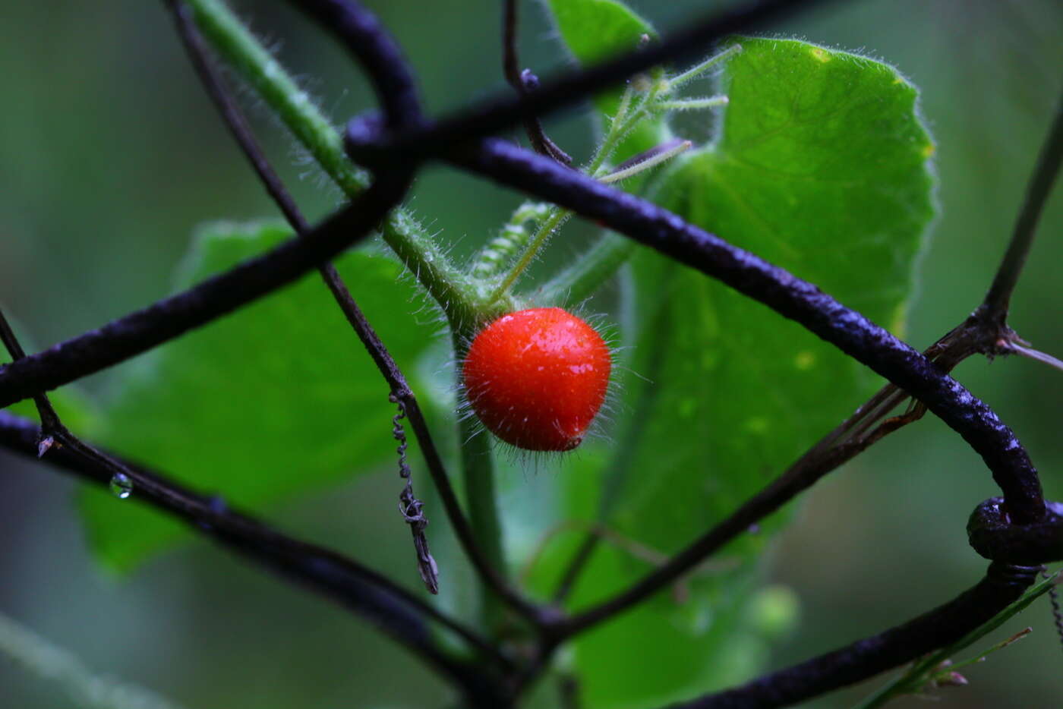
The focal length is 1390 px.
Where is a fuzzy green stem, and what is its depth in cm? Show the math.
Position in the image: (594, 170)
Opposite edges: (492, 302), (658, 81)
Span in the image = sqrt((658 - 492)^2 + (302 - 81)^2) = 276 px
True span: about 2.3 cm
Distance from the camera = focal length * true span / span in the image = 1390 * 2.3 / 276 = 11.6 cm
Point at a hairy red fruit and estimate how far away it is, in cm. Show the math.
Position in the image: (538, 377)
Opposite edges: (465, 384), (608, 372)
Span in the image = sqrt((608 - 465)^2 + (384 - 372)^2) = 144 px
True span: about 1.2 cm
Distance from the camera = focal length * true span / span in the image = 1390 * 1.2 / 144 = 11.6 cm
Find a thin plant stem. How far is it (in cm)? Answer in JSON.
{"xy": [703, 66], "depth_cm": 11.9}
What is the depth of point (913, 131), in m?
0.13
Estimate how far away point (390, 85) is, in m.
0.09
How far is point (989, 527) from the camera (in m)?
0.10
